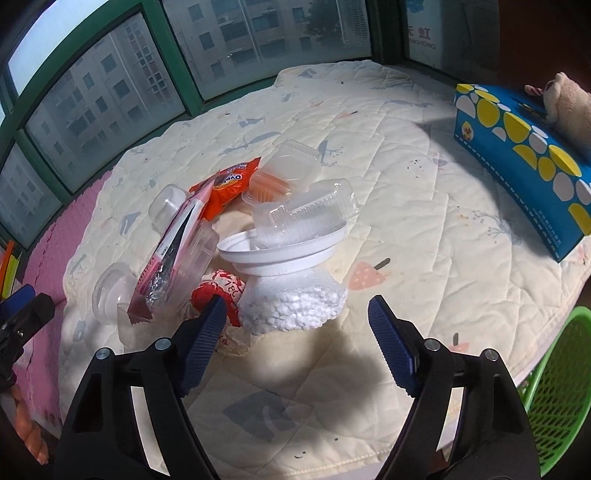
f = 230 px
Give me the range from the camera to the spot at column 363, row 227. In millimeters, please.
195 millimeters

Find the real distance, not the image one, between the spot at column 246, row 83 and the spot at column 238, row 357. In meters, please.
0.665 meters

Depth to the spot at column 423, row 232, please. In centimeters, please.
17.7 centimeters

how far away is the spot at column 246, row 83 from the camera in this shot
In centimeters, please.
53.3 centimeters

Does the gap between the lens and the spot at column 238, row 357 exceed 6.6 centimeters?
yes

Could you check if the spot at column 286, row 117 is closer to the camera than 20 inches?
yes

